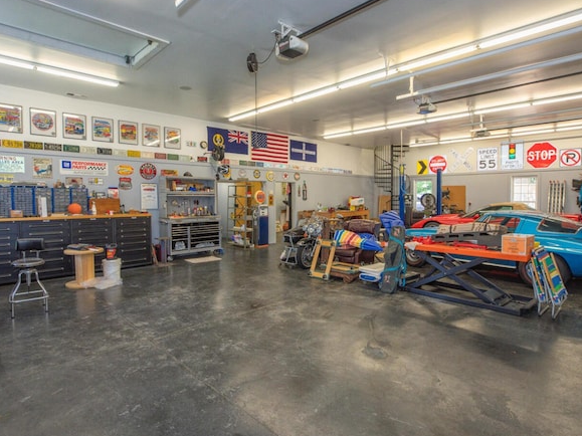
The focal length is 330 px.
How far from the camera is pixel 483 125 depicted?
32.6ft

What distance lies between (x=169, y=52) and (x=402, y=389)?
5413 millimetres

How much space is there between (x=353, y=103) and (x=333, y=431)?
7008mm

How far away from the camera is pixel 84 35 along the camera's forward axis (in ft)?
15.6

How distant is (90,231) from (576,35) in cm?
888

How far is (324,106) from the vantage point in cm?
804

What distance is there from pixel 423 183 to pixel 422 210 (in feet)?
4.06

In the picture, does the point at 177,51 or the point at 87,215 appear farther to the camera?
the point at 87,215

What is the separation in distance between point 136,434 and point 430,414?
2.08 meters

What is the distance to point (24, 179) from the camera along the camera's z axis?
6.90m

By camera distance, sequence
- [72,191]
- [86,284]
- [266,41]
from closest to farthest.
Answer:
1. [266,41]
2. [86,284]
3. [72,191]

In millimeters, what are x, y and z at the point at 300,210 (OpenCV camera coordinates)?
(355, -288, 12422)

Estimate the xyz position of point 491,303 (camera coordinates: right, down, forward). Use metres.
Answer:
(2.86, 1.22, 4.66)

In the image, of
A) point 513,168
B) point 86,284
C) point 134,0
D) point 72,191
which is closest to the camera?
point 134,0

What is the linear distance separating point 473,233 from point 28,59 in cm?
762

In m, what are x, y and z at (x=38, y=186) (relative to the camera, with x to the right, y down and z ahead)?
(-5.02, -0.64, 6.79)

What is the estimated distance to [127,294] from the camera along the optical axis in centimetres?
556

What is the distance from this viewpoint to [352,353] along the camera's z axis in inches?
134

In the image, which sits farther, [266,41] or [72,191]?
[72,191]

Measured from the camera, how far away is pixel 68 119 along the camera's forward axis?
738 cm

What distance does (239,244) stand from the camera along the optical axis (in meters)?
10.5

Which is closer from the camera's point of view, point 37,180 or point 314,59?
point 314,59

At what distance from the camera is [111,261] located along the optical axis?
6254 mm
